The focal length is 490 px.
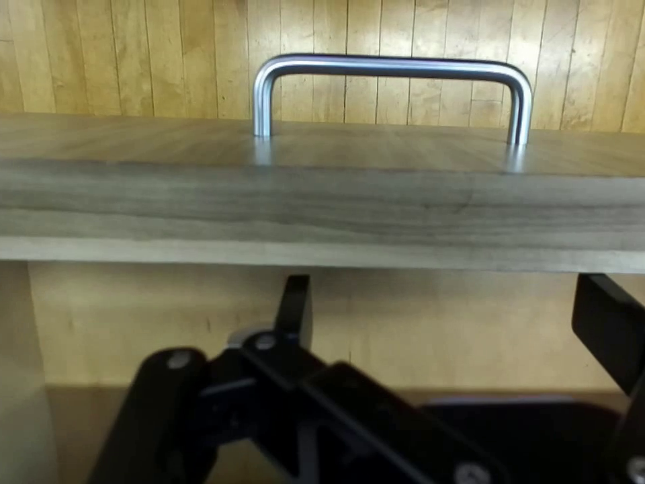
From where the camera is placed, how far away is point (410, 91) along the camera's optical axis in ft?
2.769

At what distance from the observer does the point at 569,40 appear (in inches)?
32.18

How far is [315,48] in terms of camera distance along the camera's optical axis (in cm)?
82.9

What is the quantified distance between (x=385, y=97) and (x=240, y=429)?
798 millimetres

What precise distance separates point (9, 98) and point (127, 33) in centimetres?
23.8

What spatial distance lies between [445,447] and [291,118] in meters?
0.830

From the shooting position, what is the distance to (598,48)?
2.690 ft

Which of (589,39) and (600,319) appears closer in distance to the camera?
(600,319)

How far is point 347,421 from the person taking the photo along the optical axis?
0.084 metres

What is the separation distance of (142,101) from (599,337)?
0.866 m

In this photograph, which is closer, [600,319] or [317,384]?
[317,384]

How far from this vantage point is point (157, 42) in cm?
83.6

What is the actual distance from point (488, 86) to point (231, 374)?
842 millimetres

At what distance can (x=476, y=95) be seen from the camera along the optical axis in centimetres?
84.3

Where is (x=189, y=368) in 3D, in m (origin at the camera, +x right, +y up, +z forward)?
(-0.028, -0.027, 0.107)

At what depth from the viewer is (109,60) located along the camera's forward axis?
33.43 inches

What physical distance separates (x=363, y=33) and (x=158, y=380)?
0.816 meters

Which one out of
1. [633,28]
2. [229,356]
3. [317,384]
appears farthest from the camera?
[633,28]

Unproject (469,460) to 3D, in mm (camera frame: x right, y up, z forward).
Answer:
(22, -32, 72)

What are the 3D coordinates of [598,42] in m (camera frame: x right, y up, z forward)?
(0.472, 0.340, 0.817)

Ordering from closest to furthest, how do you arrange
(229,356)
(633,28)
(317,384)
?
(317,384), (229,356), (633,28)

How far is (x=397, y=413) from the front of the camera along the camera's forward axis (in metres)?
0.085

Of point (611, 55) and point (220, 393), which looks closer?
point (220, 393)
